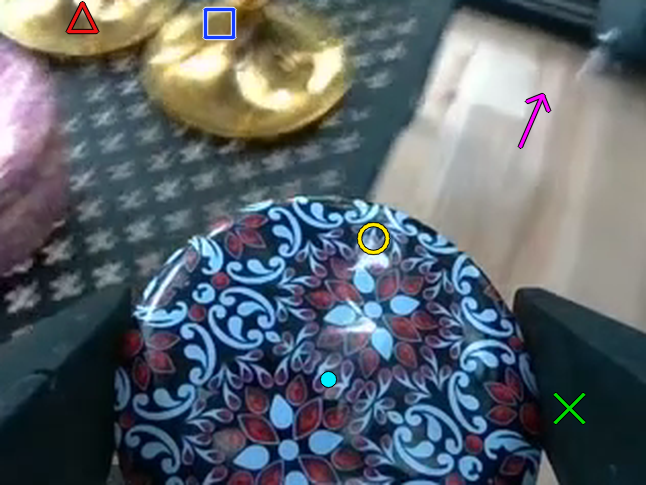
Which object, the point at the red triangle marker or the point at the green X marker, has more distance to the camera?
The point at the red triangle marker.

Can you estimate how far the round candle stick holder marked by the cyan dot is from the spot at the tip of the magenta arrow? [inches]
Straight line: 14.2in.

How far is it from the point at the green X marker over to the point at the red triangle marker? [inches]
Straight line: 7.0in.

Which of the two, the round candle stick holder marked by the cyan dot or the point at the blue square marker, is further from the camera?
The point at the blue square marker lies farther out.

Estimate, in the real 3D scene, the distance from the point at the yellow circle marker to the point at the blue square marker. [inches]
Just about 4.9in.

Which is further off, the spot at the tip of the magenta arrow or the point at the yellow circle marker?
The spot at the tip of the magenta arrow lies farther out.

